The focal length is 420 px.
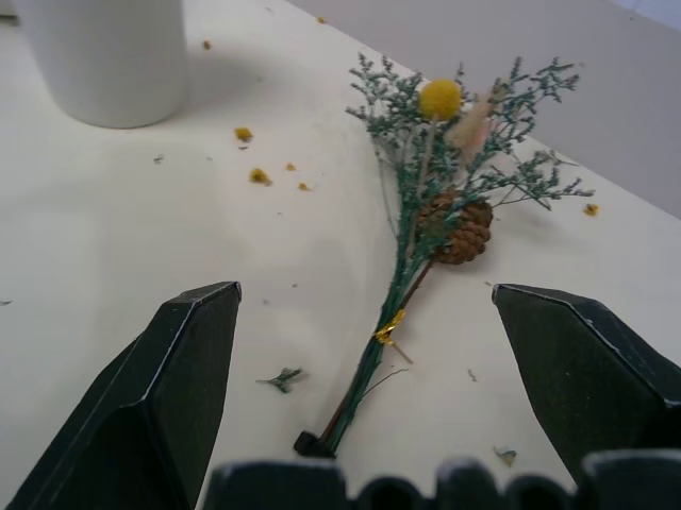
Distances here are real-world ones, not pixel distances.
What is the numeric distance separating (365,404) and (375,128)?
184 mm

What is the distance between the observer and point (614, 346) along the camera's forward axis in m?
0.07

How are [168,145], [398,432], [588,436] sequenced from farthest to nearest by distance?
[168,145] → [398,432] → [588,436]

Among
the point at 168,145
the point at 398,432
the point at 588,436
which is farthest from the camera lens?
the point at 168,145

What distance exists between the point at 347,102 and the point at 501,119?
0.357 ft

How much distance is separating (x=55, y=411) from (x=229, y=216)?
0.380 ft

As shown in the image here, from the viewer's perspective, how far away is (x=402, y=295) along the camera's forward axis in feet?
0.67

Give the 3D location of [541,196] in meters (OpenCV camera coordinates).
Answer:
(0.129, -0.038, 0.263)

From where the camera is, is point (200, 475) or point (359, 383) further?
point (359, 383)

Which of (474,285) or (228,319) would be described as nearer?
(228,319)

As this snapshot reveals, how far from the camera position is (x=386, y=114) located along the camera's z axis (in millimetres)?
305

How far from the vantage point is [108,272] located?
0.605ft

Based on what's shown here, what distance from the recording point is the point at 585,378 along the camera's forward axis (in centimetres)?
7.1

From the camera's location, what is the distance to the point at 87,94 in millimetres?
221

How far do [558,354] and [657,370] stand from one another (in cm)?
1.7

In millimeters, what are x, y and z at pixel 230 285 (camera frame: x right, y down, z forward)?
(-25, 7, 98)

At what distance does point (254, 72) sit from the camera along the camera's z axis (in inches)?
12.23

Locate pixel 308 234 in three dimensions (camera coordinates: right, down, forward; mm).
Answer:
(-15, -11, 225)

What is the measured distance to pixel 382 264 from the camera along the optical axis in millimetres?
221

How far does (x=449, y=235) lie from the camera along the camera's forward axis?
0.21 meters

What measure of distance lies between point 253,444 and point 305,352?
0.04 meters

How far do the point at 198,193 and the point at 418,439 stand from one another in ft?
0.54

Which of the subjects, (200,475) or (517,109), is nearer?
(200,475)
